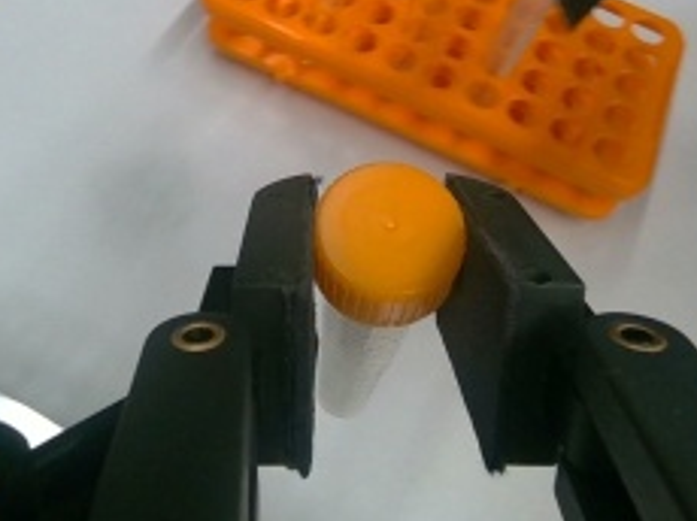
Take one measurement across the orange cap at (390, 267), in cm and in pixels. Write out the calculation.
Real size: about 2.3 cm
Opposite edges: (390, 165), (390, 325)
Apparent size = 325 - 165 = 160 px
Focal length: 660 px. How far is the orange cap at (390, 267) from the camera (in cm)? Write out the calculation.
Distance from the camera = focal length * real size / apparent size = 660 * 2.3 / 160 = 9.5 cm
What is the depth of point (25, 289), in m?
0.30
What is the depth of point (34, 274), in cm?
30.7
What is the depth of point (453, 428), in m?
0.29
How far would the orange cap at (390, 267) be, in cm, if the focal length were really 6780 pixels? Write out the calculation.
Distance from the camera = focal length * real size / apparent size = 6780 * 2.3 / 160 = 97.5 cm
